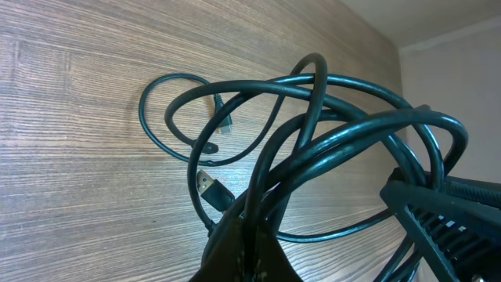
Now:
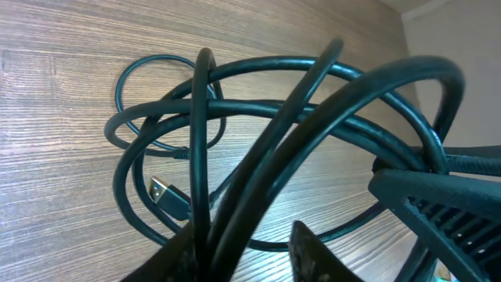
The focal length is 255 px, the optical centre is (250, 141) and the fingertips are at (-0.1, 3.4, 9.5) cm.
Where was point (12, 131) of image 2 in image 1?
[20, 122]
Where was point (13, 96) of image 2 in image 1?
[25, 88]
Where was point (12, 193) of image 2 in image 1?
[10, 186]
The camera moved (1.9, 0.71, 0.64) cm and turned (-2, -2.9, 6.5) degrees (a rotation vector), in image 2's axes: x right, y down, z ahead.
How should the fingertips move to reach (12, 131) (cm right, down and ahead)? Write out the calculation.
In image 1: (20, 122)
Lens distortion: small
Without the rotation = (20, 122) rotated by (2, 2.9, -6.5) degrees = (41, 138)
Disparity in x = 41 - 12 = 29 px
Pixels from centre = 41 - 250 = -209 px
Depth = (focal length × move right - pixels from centre × move ahead) / disparity = (255 × 1.9 - (-209) × 0.64) / 29 = (484.5 - (-133.76)) / 29 = 618.26 / 29 = 21.3 cm
Right of the camera ≈ -20.2 cm
Down from the camera ≈ -0.9 cm
Offset = (right, down, depth) - fingertips = (-20.2, -0.9, 21.3) - (-0.1, 3.4, 9.5) = (-20.1, -4.3, 11.8) cm
Would the fingertips close on that exact spot? no
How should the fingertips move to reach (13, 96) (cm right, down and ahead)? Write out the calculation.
In image 1: (25, 88)
Lens distortion: small
Without the rotation = (25, 88) rotated by (2, 2.9, -6.5) degrees = (41, 105)
Disparity in x = 41 - 13 = 28 px
Pixels from centre = 41 - 250 = -209 px
Depth = (focal length × move right - pixels from centre × move ahead) / disparity = (255 × 1.9 - (-209) × 0.64) / 28 = (484.5 - (-133.76)) / 28 = 618.26 / 28 = 22.1 cm
Right of the camera ≈ -20.9 cm
Down from the camera ≈ -3.9 cm
Offset = (right, down, depth) - fingertips = (-20.9, -3.9, 22.1) - (-0.1, 3.4, 9.5) = (-20.8, -7.3, 12.6) cm
Would the fingertips close on that exact spot? no
